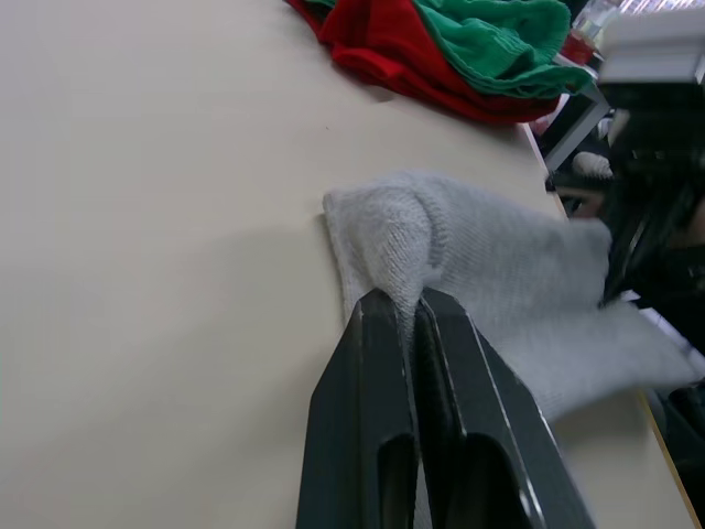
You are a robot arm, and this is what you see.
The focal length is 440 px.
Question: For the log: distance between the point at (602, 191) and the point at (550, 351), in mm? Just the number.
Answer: 119

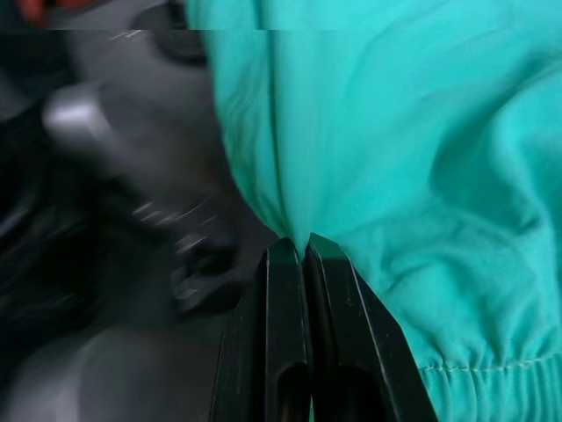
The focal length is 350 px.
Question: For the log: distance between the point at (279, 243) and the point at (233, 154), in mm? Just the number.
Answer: 38

